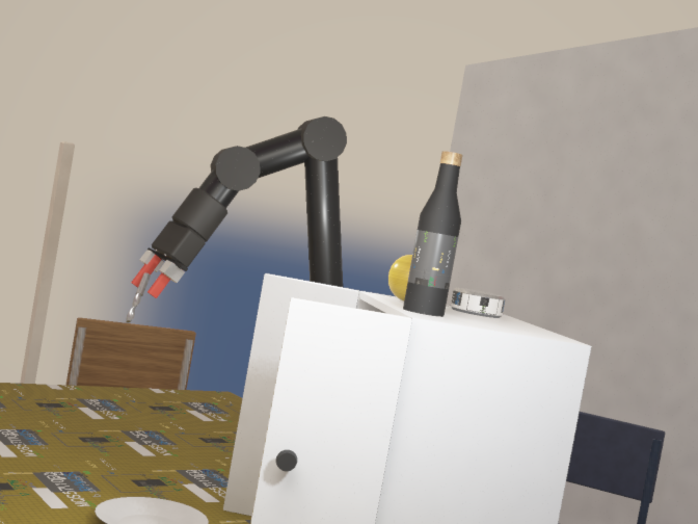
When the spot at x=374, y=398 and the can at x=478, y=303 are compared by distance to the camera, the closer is the spot at x=374, y=398.
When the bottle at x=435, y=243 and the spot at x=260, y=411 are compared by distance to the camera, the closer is the bottle at x=435, y=243.
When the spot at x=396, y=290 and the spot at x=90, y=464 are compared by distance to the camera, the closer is the spot at x=396, y=290.
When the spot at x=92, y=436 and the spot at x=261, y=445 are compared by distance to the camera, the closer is the spot at x=261, y=445.
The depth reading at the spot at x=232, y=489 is 1.60 metres.
